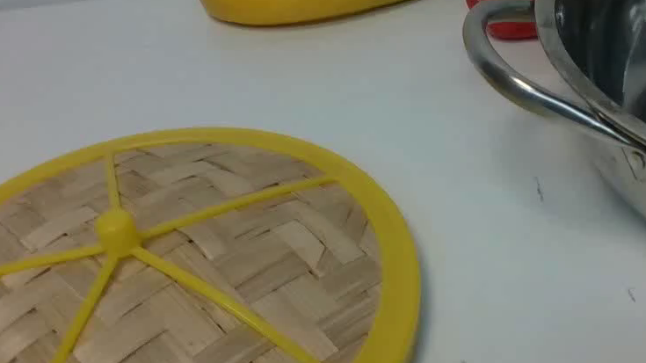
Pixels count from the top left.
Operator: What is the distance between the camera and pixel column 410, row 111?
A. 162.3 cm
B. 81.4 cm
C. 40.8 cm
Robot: C. 40.8 cm
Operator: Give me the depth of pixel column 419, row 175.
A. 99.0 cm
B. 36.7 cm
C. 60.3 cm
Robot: B. 36.7 cm
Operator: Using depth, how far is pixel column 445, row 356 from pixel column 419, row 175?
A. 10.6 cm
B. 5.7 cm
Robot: A. 10.6 cm
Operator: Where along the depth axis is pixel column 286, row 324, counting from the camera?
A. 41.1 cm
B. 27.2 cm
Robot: B. 27.2 cm
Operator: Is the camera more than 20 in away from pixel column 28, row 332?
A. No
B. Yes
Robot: A. No
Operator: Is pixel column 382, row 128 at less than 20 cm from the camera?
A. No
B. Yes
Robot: A. No
